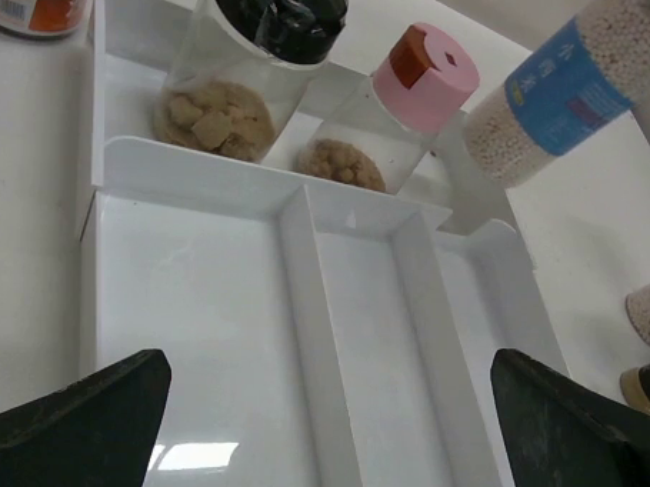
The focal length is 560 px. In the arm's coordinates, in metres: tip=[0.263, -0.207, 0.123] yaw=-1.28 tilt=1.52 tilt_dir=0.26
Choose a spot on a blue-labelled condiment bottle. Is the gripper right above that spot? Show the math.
Blue-labelled condiment bottle: at (566, 79)
Spot straight below the gripper: (190, 475)
Offset right in the image ≈ 0.128 m
Offset up in the image ≈ 0.197 m
Image right, in the arm's axes = (cos(yaw), sin(yaw)) = (cos(-1.28), sin(-1.28)) = (0.287, -0.958)
Image up, in the arm's axes = (-sin(yaw), cos(yaw)) = (0.958, 0.287)
Move = offset right × image right + offset up × image up = 0.128 × (0.287, -0.958) + 0.197 × (0.958, 0.287) = (0.225, -0.066) m
Goal = tip + move = (0.263, -0.207) + (0.225, -0.066) = (0.488, -0.273) m
Distance to move = √(0.225² + (-0.066)²) = 0.234 m
Lined up (within 0.02 m)? 0.234 ≥ 0.02, so no
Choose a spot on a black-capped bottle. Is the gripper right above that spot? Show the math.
Black-capped bottle: at (272, 7)
Spot straight below the gripper: (190, 475)
Offset right in the image ≈ -0.030 m (measured in the arm's xy plane; from this camera angle, the point appears right of the landing spot)
Offset up in the image ≈ 0.154 m
Image right, in the arm's axes = (cos(yaw), sin(yaw)) = (cos(-1.28), sin(-1.28)) = (0.287, -0.958)
Image up, in the arm's axes = (-sin(yaw), cos(yaw)) = (0.958, 0.287)
Move = offset right × image right + offset up × image up = -0.030 × (0.287, -0.958) + 0.154 × (0.958, 0.287) = (0.139, 0.073) m
Goal = tip + move = (0.263, -0.207) + (0.139, 0.073) = (0.402, -0.134) m
Distance to move = √(0.139² + 0.073²) = 0.157 m
Lined up (within 0.02 m)? 0.157 ≥ 0.02, so no
